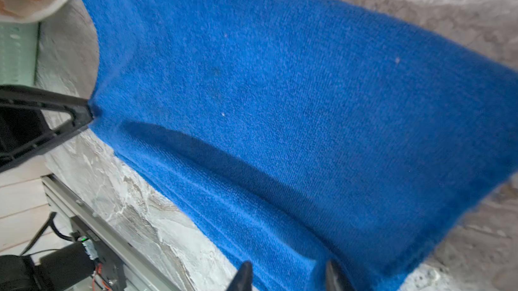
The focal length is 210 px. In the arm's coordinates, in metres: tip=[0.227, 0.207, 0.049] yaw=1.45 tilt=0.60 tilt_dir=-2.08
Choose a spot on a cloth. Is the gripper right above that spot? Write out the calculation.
Cloth: pixel (323, 130)
Going straight down, the gripper lands at: (309, 242)
Gap right in the image: about 0.004 m
Gap up in the image: about 0.057 m
Image right, in the arm's axes = (cos(yaw), sin(yaw)) = (cos(1.45), sin(1.45)) = (0.121, 0.993)
Image up, in the arm's axes = (-sin(yaw), cos(yaw)) = (-0.993, 0.121)
Move = gap right * image right + gap up * image up = 0.004 * (0.121, 0.993) + 0.057 * (-0.993, 0.121) = (-0.056, 0.011) m
New position = tip + move = (0.227, 0.207) + (-0.056, 0.011) = (0.171, 0.218) m
Distance to move = sqrt((-0.056)^2 + 0.011^2) = 0.057 m
Lined up (within 0.02 m)? 0.057 >= 0.02, so no
